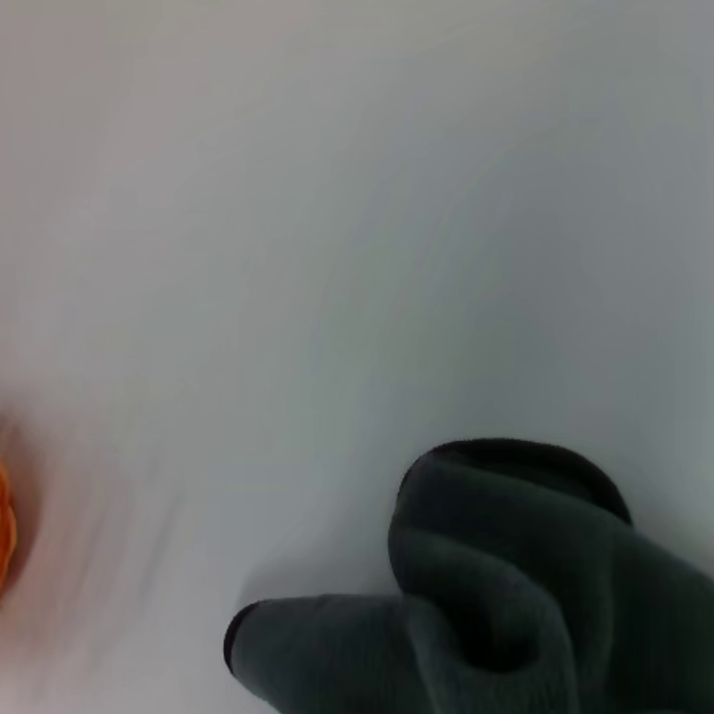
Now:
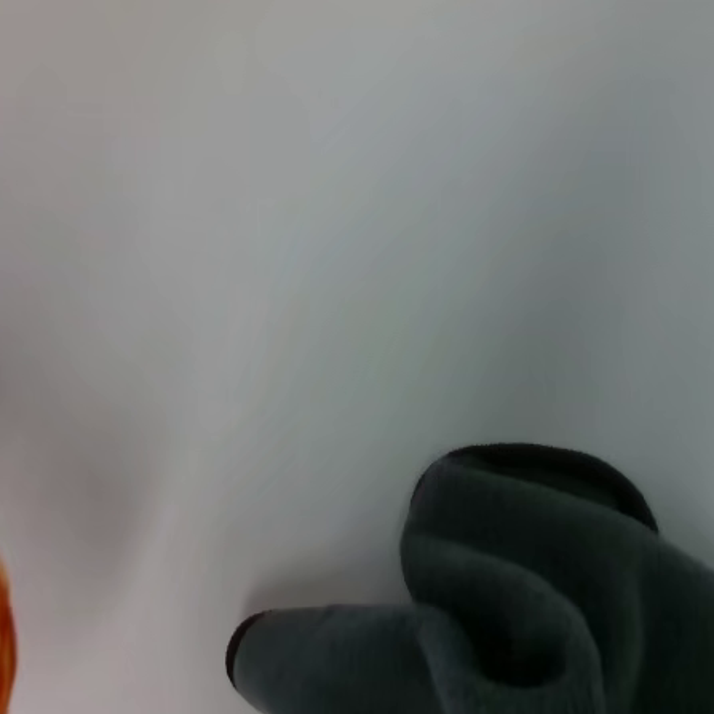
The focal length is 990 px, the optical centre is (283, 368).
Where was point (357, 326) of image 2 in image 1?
[343, 329]
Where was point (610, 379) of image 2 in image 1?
[584, 376]
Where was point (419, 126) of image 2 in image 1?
[399, 136]
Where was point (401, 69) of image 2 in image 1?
[381, 81]
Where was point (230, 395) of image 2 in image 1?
[223, 397]
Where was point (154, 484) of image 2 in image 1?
[151, 483]
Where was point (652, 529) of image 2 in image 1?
[625, 520]
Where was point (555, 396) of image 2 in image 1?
[531, 394]
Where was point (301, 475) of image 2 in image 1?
[292, 472]
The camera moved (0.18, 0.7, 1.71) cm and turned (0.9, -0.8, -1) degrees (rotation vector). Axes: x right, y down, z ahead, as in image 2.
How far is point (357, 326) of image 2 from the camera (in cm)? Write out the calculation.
Same point in image 1: (343, 329)
Lens distortion: small
Corrected for the turn = (343, 329) rotated by (-0.9, 0.8, 1) degrees = (357, 346)
Shift in y = 346 - 326 = 20 px
Pixels from centre = 346 - 368 = -22 px
Depth = (focal length * move down - pixels from centre * move ahead) / shift = (990 * 0.7 - (-22) * 1.71) / 20 = (693 - (-37.62)) / 20 = 730.62 / 20 = 36.5 cm
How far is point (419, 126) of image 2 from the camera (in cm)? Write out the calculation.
Same point in image 1: (399, 136)
Lens distortion: small
Corrected for the turn = (399, 136) rotated by (-0.9, 0.8, 1) degrees = (416, 154)
Shift in y = 154 - 126 = 28 px
Pixels from centre = 154 - 368 = -214 px
Depth = (focal length * move down - pixels from centre * move ahead) / shift = (990 * 0.7 - (-214) * 1.71) / 28 = (693 - (-365.94)) / 28 = 1058.94 / 28 = 37.8 cm
